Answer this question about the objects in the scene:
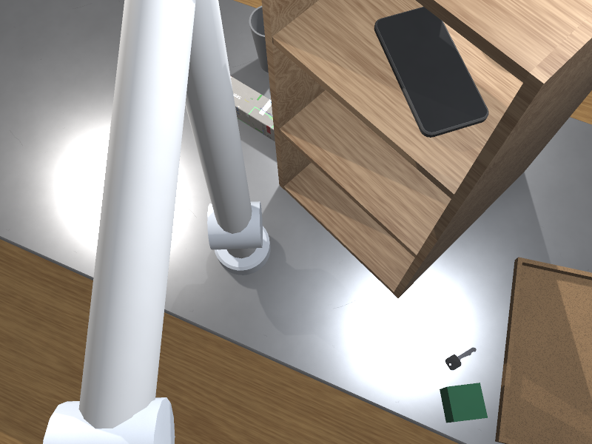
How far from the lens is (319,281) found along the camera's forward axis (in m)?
0.911

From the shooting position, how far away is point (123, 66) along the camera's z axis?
404mm

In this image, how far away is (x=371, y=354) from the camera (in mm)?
870

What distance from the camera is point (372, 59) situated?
1.932 feet

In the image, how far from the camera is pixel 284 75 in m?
0.680

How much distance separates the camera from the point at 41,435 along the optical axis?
1.572 meters

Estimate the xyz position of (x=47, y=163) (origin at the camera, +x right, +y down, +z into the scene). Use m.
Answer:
(-0.425, -0.100, 0.989)

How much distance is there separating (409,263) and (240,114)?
14.95 inches

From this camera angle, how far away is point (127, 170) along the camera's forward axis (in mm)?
393

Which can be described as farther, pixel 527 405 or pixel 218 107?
pixel 527 405

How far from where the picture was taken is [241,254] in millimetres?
870

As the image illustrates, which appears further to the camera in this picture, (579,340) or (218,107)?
(579,340)

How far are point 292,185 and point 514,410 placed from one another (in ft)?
1.573

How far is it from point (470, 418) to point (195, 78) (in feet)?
1.904

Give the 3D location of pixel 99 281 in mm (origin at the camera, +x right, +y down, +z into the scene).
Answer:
(-133, 40, 392)

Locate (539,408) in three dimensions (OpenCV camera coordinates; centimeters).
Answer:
(35.2, 27.1, 83.7)

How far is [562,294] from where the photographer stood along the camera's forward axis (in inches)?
35.27

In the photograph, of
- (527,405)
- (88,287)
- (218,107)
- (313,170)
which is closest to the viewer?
(218,107)

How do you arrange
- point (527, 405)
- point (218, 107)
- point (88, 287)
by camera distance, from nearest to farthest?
point (218, 107), point (527, 405), point (88, 287)

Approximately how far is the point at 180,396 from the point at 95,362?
129.2 cm

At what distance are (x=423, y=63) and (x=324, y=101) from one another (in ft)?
0.767

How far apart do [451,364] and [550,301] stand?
18.7 cm
